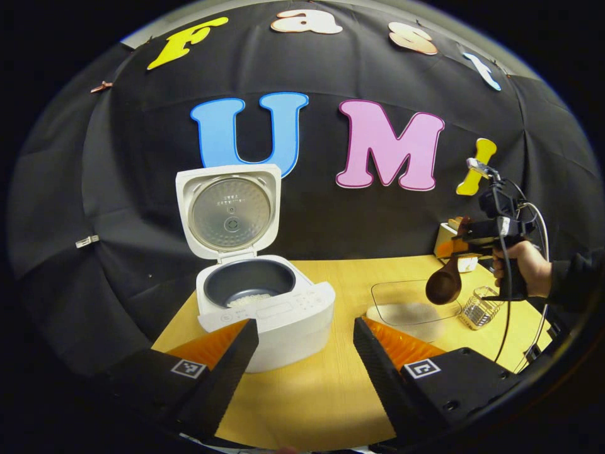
how far away is pixel (299, 323) from the camera in this shot
No need to be exact. Tell me briefly. 0.25 metres from the camera.
Give me the depth of the dark inner pot at (248, 291). No need to be exact. Tell me briefly. About 0.50 metres.
distance from pixel (194, 104) to pixel (241, 122)? No need to be exact. Tell me briefly. 0.17 metres or so.
Depth reading at the rice cooker at (265, 309)? No need to be exact. Tell me briefly. It's roughly 0.27 metres from the lens.
